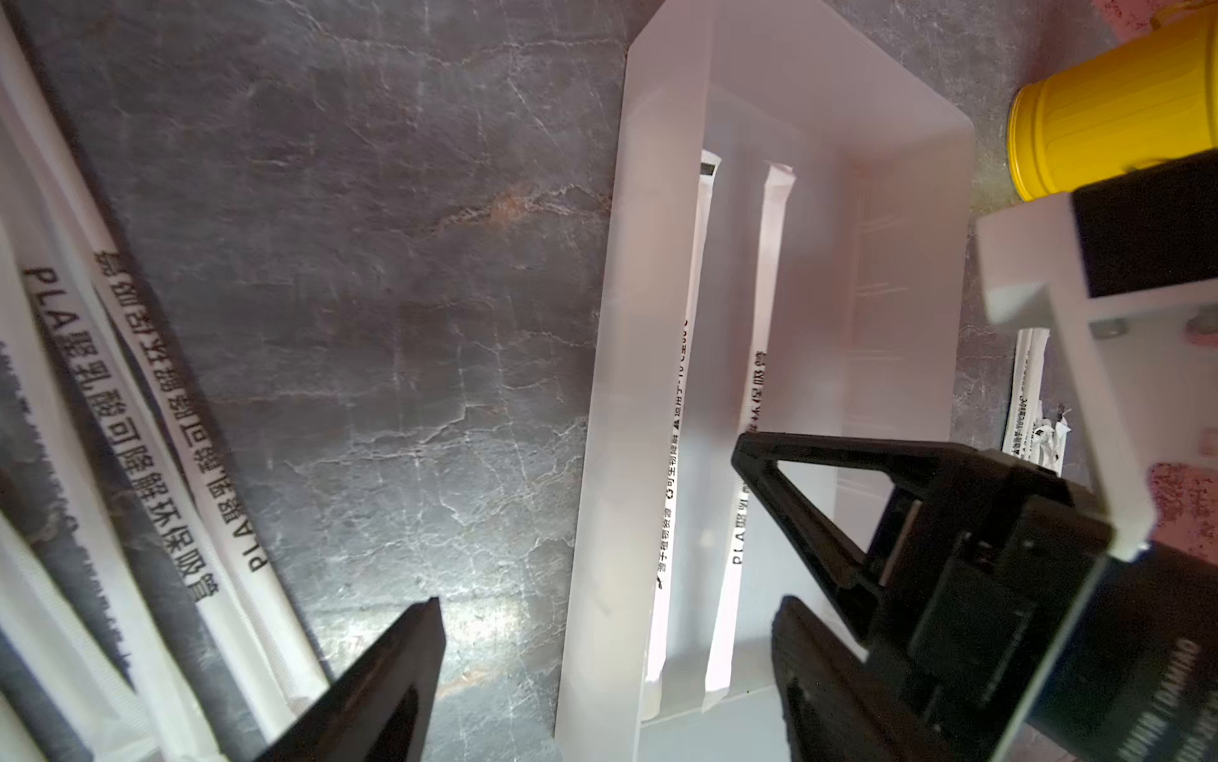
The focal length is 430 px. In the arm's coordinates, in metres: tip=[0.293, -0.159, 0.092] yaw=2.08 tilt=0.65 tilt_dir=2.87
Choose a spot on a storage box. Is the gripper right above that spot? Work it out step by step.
Storage box: at (755, 80)
Where the gripper would land: (505, 512)
Gap right in the picture ≈ 0.113 m
Gap up in the picture ≈ 0.178 m
Picture right, in the arm's axes = (cos(yaw), sin(yaw)) = (cos(2.08), sin(2.08)) = (-0.487, 0.873)
Picture up, in the arm's axes = (-sin(yaw), cos(yaw)) = (-0.873, -0.487)
Move = gap right × picture right + gap up × picture up = 0.113 × (-0.487, 0.873) + 0.178 × (-0.873, -0.487) = (-0.210, 0.012) m
Target = tip + move = (0.293, -0.159) + (-0.210, 0.012) = (0.083, -0.147) m
Distance to move = √((-0.210)² + 0.012²) = 0.210 m
Lined up (within 0.02 m)? 0.210 ≥ 0.02, so no
